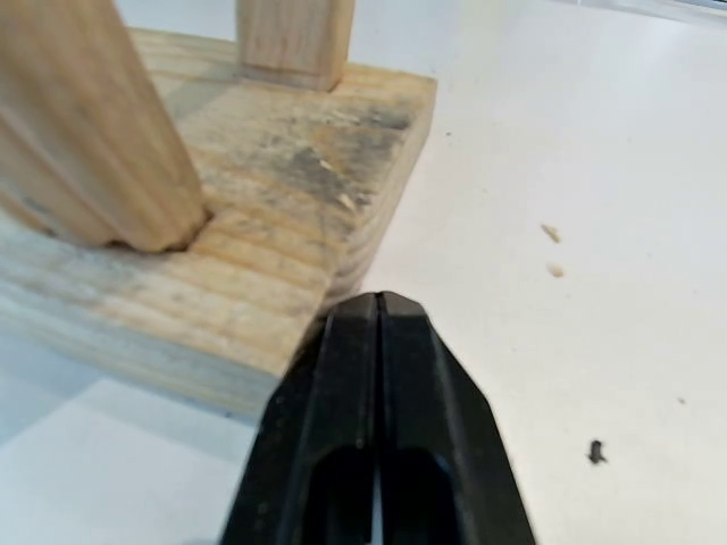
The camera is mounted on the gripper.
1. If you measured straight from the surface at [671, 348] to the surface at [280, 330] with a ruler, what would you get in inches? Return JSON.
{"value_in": 5}
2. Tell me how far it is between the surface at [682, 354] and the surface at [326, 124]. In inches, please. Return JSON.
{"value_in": 5}
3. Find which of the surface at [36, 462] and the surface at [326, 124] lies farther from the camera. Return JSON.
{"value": "surface at [326, 124]"}
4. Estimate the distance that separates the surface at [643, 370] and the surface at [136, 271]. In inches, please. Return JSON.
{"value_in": 5}
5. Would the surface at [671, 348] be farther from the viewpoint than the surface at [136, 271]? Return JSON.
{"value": true}
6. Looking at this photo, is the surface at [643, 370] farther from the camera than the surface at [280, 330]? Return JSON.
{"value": true}
